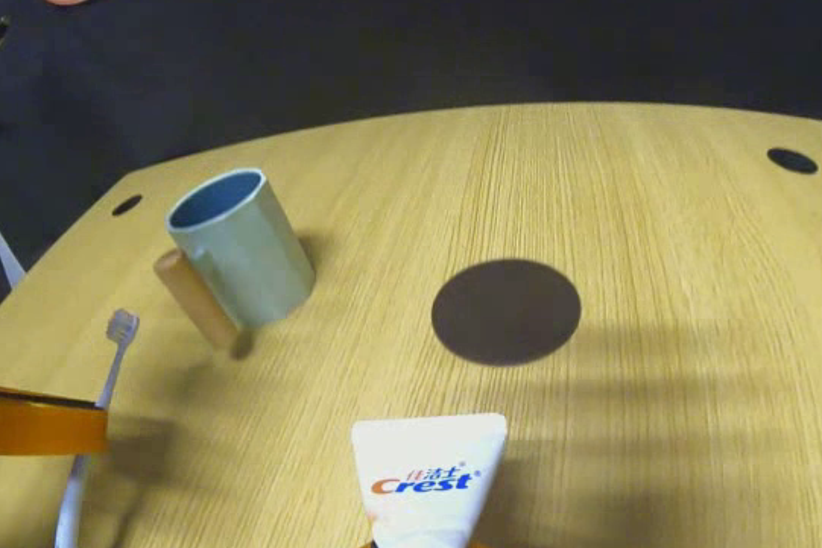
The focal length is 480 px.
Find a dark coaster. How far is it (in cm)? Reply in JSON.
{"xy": [506, 311], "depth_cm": 31.9}
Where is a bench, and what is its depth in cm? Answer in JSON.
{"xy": [801, 424], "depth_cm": 20.8}
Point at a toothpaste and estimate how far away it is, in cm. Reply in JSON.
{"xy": [423, 513], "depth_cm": 13.2}
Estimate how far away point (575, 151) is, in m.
0.42
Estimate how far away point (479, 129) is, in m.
0.49
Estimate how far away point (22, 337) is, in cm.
49.3
